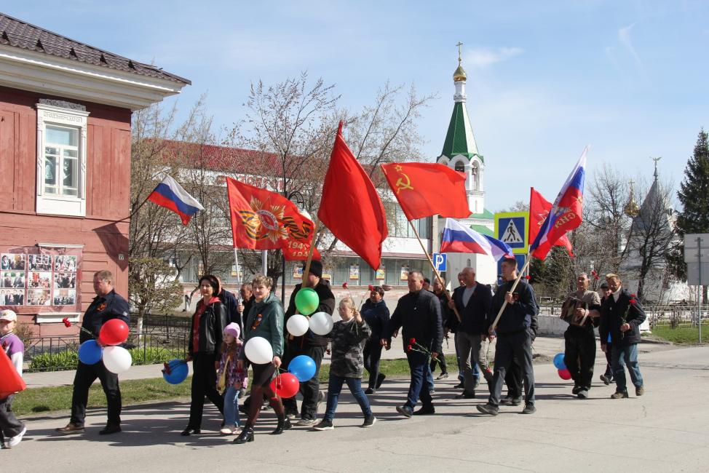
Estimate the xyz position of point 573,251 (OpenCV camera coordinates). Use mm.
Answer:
(10930, 743, 37844)

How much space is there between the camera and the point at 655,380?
13688mm

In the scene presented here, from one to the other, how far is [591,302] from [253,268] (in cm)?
1952

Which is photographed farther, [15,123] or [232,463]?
[15,123]

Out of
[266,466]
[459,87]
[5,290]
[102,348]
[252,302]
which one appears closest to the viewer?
[266,466]

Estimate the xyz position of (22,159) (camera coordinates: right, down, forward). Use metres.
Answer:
(-7.47, -1.73, 17.11)

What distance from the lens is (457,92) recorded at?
226 feet

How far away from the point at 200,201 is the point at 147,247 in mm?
2769

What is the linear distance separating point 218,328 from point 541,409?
15.0 feet

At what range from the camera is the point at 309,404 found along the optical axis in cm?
905

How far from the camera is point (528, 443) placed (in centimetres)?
785

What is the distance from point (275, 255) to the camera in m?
25.0

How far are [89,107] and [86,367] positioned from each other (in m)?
11.1

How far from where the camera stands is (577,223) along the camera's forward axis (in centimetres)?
1162

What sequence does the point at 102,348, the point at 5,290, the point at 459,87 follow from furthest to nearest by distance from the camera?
the point at 459,87, the point at 5,290, the point at 102,348

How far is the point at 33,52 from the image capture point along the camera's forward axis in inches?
647

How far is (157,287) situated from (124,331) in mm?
16113

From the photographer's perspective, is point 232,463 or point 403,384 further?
point 403,384

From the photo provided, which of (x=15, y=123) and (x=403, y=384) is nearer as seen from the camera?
(x=403, y=384)

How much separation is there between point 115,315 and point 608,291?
24.2ft

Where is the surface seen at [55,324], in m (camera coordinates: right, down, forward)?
(-6.91, 2.04, 17.56)

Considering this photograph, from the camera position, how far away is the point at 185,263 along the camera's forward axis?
3133 cm

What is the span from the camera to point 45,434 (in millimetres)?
8539
